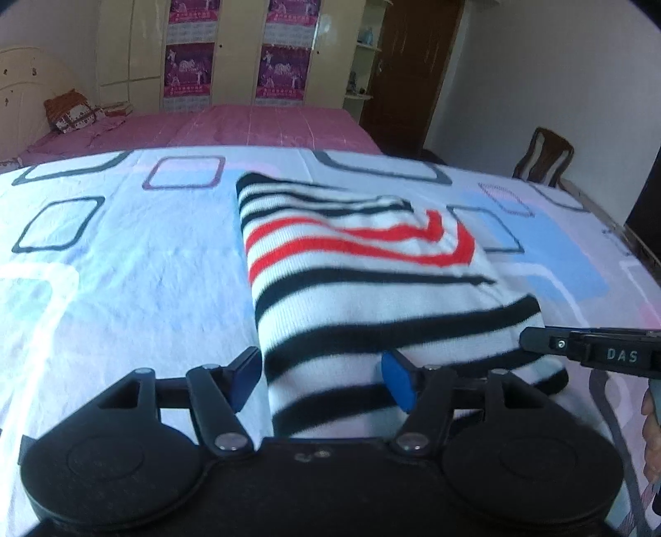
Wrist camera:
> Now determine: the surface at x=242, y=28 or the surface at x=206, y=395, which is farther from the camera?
When the surface at x=242, y=28 and the surface at x=206, y=395 are compared by camera distance, the farther is the surface at x=242, y=28.
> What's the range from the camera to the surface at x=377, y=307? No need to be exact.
Relative to the camera, the surface at x=377, y=307 sits at a depth of 0.2 meters.
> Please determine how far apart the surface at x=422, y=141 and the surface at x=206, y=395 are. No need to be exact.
The vector from the surface at x=422, y=141 to the surface at x=206, y=395 has a length of 3.6 meters.
